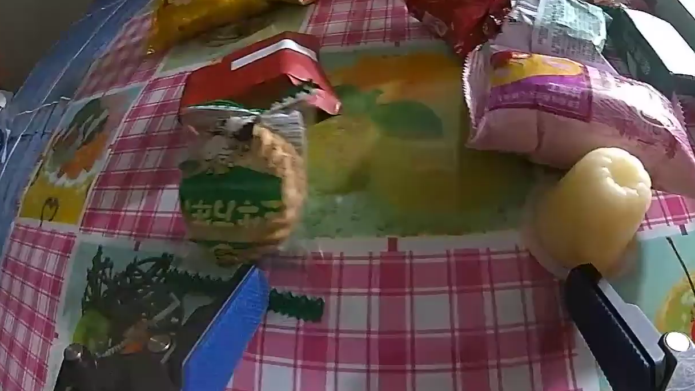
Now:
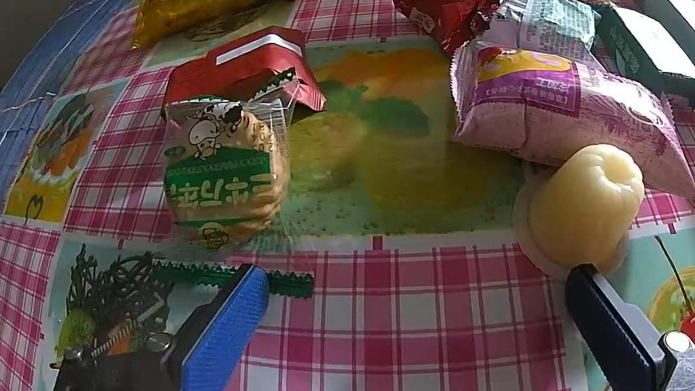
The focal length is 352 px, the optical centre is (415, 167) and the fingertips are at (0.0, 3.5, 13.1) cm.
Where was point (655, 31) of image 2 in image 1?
[666, 33]
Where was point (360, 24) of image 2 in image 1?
[374, 29]
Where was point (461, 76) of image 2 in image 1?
[473, 81]
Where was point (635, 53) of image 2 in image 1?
[646, 55]
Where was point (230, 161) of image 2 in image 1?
[242, 182]
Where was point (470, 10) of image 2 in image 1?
[483, 14]
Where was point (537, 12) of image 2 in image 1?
[548, 15]
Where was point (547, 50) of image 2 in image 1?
[559, 53]
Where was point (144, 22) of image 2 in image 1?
[159, 27]
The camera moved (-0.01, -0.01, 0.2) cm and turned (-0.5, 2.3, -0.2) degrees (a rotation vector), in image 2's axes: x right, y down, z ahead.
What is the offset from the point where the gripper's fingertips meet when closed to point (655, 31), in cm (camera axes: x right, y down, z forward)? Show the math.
In image 1: (666, 33)
Lens distortion: too large to triangulate
Depth ≈ 16.1 cm
Right of the camera ≈ 14.2 cm
Down from the camera ≈ -8.0 cm
From the fingertips = (right, down, depth) - fingertips = (14.2, -8.0, 16.1) - (0.0, 3.5, 13.1) = (14.2, -11.5, 3.0) cm
Between the fingers? no
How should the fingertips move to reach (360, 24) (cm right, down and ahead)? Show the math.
In image 1: (374, 29)
Lens distortion: small
With the camera's turn undone = (374, 29) rotated by (0.5, -2.3, 0.2) degrees = (360, 25)
Shift in y = 25 - 24 = 1 px, too small to triangulate
Depth ≈ 19.9 cm
Right of the camera ≈ -3.3 cm
Down from the camera ≈ -8.6 cm
From the fingertips = (right, down, depth) - fingertips = (-3.3, -8.6, 19.9) - (0.0, 3.5, 13.1) = (-3.3, -12.1, 6.8) cm
Between the fingers? no
